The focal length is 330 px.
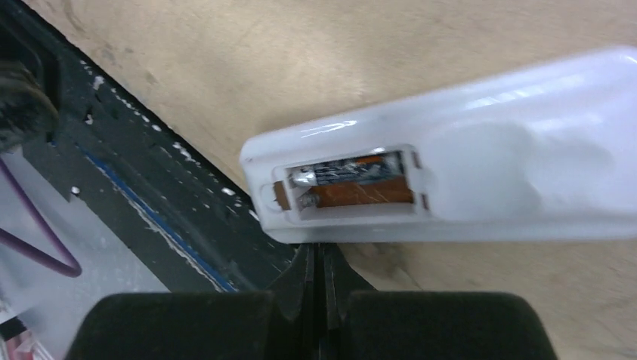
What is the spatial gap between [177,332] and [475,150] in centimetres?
8.2

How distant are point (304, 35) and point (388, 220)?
0.248 feet

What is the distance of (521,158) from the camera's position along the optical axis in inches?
3.21

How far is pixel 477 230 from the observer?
9.7cm

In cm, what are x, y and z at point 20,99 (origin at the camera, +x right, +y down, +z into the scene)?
(-5.5, -1.5, 6.1)

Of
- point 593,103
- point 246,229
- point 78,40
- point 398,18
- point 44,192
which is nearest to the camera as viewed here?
point 593,103

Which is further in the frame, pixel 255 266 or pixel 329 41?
pixel 255 266

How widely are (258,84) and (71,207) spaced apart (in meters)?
0.23

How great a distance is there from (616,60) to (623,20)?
0.67 inches

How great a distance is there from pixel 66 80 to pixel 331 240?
0.21 meters

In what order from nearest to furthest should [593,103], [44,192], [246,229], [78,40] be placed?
[593,103]
[246,229]
[78,40]
[44,192]

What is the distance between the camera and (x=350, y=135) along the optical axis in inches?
4.22

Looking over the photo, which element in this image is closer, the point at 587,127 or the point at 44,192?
the point at 587,127

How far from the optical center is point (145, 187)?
20.9cm

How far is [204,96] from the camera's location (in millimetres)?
162

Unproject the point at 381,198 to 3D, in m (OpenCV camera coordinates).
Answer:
(0.022, 0.007, 0.115)

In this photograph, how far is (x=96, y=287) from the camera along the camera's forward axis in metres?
0.30

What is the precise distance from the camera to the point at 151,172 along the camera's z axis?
202mm

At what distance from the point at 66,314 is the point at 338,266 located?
427mm

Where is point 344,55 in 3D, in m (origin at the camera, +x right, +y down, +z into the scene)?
(0.009, -0.045, 0.119)

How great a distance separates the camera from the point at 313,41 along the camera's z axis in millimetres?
123

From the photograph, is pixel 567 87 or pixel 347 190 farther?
pixel 347 190

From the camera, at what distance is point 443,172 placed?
0.304 feet
